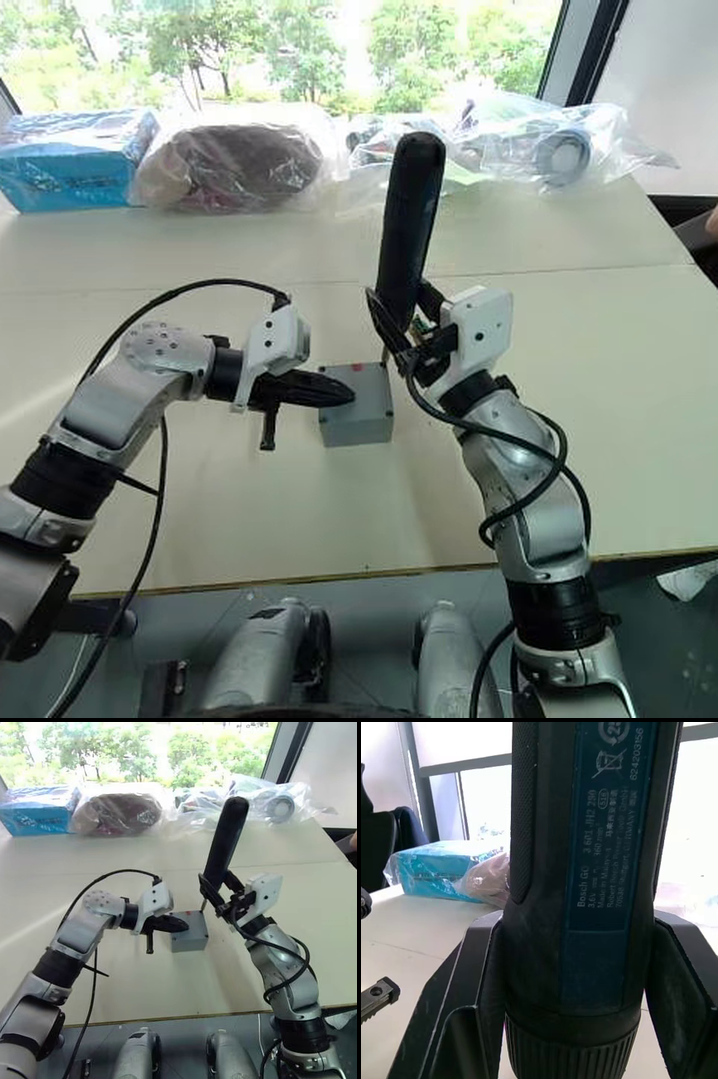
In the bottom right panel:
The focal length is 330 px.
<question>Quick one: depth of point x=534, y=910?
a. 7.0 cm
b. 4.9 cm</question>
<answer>a</answer>
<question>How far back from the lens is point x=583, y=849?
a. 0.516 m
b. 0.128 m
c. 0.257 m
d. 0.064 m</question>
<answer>d</answer>
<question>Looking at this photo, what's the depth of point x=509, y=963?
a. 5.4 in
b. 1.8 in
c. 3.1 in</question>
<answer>c</answer>
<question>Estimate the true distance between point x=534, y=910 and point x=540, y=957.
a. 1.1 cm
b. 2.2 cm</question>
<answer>a</answer>
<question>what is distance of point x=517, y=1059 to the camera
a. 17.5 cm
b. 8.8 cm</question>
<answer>b</answer>
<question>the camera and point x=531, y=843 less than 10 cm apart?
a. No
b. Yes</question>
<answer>b</answer>
